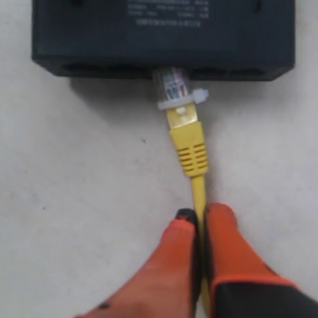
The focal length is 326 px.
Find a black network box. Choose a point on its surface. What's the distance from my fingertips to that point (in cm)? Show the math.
Where the fingertips would meet: at (202, 237), depth ≈ 12.0 cm
Black network box: at (162, 34), depth ≈ 9.9 cm
Forward = object depth - fingertip depth = 9.9 - 12.0 = -2.1 cm
Right of the fingertips ≈ -1.2 cm
Down from the fingertips ≈ -6.7 cm
Straight-line distance = √(forward² + right² + down²) = √((-2.1)² + (-1.2)² + (-6.7)²) = 7.1 cm
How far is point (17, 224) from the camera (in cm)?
13.0
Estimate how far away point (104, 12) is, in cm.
9.7
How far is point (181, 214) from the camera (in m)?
0.109
